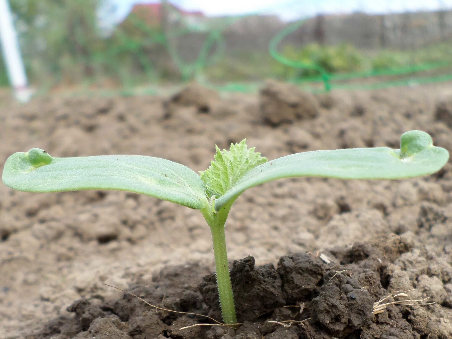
does the camera sit more than 0.2 metres from the green sprout
Yes or no?
No.
does the camera sit more than 0.2 metres from the cotyledon leaf at <350, 164>
Yes or no?
No.
does the camera sit more than 0.07 metres from the fuzzy green stem at <222, 264>
Yes or no?
Yes.
does the camera sit more than 0.44 metres from the surface at <246, 210>
Yes or no?
No.
does the camera sit more than 0.1 metres from the surface at <45, 255>
Yes or no?
Yes.
does the camera sit more than 0.2 metres from the surface at <238, 157>
Yes or no?
No.
Checking: how far is the surface at <412, 313> from my camera right now?
Approx. 0.136 metres.
